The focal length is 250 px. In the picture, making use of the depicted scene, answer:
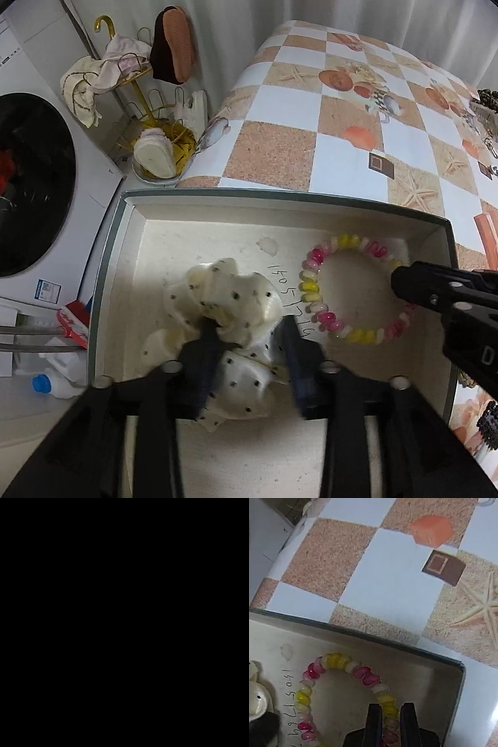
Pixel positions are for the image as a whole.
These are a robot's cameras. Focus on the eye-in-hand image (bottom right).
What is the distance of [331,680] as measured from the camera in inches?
5.97

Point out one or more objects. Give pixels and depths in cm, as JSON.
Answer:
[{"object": "shallow cream box", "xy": [451, 697], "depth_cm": 12.6}]

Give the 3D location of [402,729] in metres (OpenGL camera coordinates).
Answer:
(0.012, -0.046, -0.098)

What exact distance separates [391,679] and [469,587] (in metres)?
0.075

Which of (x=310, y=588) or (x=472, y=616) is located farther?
(x=310, y=588)

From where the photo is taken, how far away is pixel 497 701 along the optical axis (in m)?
0.122

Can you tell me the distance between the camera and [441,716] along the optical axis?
125 millimetres

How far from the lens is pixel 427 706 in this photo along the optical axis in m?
0.130

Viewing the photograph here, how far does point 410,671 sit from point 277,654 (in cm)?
9.8

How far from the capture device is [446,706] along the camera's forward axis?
0.126 metres

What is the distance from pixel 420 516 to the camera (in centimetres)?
17.4

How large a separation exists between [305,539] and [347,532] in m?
0.040

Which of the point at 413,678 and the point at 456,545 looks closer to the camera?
the point at 413,678

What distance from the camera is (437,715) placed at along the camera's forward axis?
126mm

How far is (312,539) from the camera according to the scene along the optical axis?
201 mm

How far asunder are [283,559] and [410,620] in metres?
0.131

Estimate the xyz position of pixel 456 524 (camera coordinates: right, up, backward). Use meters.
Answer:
(0.059, 0.073, -0.163)

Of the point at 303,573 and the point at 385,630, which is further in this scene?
the point at 303,573
